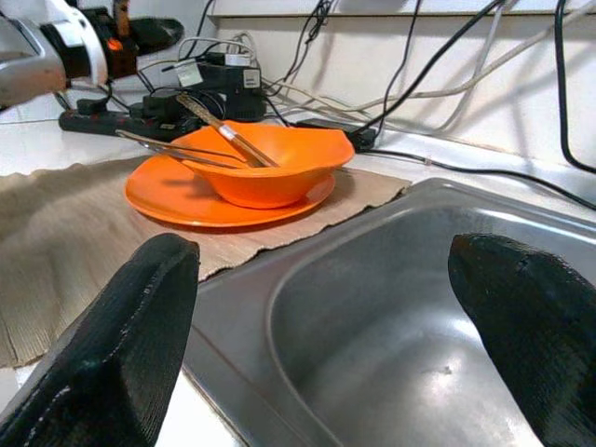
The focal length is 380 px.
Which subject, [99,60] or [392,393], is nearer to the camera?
[99,60]

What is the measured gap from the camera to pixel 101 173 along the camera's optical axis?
45.0cm

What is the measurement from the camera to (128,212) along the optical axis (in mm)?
359

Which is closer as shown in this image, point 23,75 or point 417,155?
point 23,75

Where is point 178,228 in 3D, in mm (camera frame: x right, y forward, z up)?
(-107, 332, -6)

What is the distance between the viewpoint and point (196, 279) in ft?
0.318

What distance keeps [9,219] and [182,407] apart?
0.923ft

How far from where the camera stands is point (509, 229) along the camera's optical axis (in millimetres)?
410

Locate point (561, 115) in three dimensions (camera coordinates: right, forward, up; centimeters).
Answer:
(27.0, 37.8, 11.0)

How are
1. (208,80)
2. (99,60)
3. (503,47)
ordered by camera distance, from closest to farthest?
(99,60)
(503,47)
(208,80)

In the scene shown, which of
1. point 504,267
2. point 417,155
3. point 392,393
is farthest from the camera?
point 417,155

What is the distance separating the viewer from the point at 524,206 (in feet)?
1.386

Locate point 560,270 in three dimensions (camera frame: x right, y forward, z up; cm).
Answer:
(4.9, 6.9, -0.9)

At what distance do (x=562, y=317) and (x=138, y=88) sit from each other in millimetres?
885

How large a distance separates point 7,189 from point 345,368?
1.326 feet

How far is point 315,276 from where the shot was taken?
0.323 metres

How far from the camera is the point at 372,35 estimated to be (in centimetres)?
58.1

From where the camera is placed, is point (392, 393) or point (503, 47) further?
point (503, 47)

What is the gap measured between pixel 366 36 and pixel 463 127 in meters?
0.214

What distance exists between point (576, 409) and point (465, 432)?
36.0cm

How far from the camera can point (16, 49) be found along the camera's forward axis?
0.307 m

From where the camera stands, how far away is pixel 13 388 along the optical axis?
187mm

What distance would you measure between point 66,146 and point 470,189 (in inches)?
22.71
